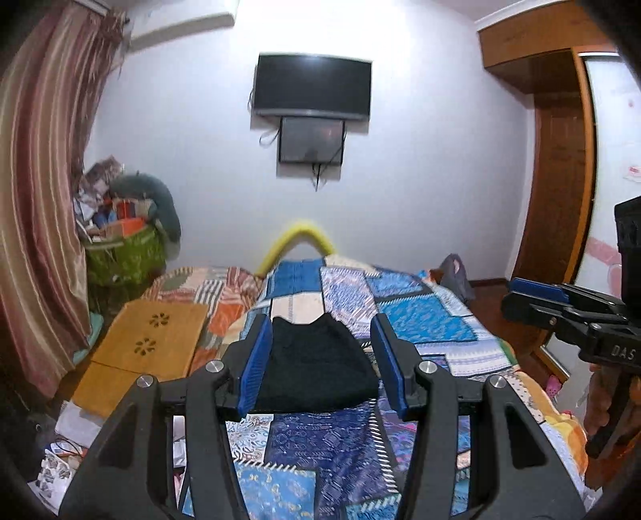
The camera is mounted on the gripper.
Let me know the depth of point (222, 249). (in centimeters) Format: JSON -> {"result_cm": 163.2}
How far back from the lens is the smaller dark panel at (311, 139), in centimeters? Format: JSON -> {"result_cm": 137.8}
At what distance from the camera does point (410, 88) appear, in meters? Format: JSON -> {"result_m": 1.361}
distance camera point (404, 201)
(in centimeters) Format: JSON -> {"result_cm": 167.5}
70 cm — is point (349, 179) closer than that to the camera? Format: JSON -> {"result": false}
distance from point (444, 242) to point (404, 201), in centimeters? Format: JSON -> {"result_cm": 52.9}
